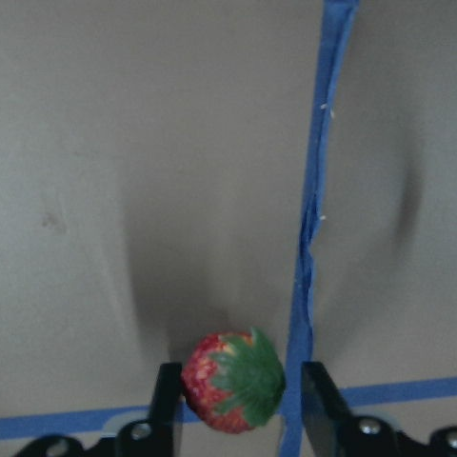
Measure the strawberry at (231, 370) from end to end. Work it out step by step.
True size ≈ 3.1 cm
Edge pixels: (227, 332), (239, 433)
Apparent size = √((239 − 227)² + (433 − 332)²) = 102 px
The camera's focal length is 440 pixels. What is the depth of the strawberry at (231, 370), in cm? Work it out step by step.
Distance = focal length × true size / apparent size = 440 × 3.1 / 102 = 13.4 cm
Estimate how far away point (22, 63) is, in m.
0.12
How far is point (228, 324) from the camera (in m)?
0.16
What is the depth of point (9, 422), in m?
0.16
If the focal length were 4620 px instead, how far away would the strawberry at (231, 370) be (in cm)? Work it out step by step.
Distance = focal length × true size / apparent size = 4620 × 3.1 / 102 = 140.4 cm
